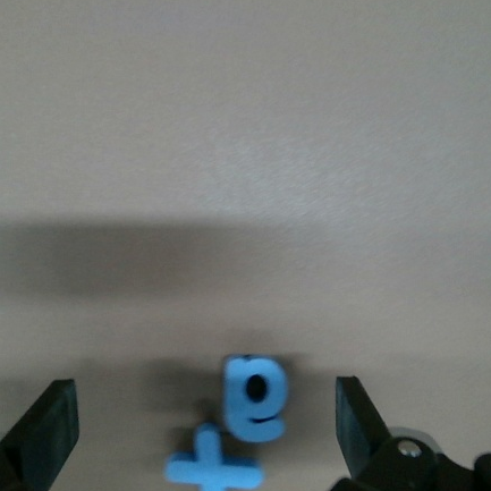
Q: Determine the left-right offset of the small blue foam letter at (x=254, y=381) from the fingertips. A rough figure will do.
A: 2 centimetres to the right
